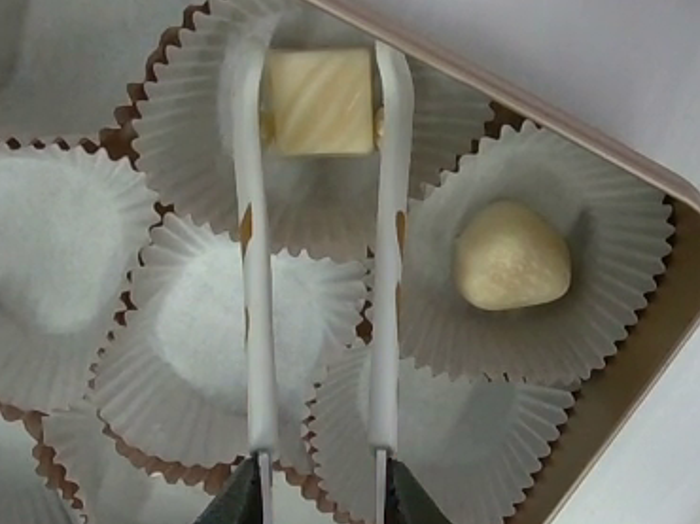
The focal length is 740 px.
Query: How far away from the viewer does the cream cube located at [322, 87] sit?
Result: 17 centimeters.
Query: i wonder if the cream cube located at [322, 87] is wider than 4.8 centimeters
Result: No.
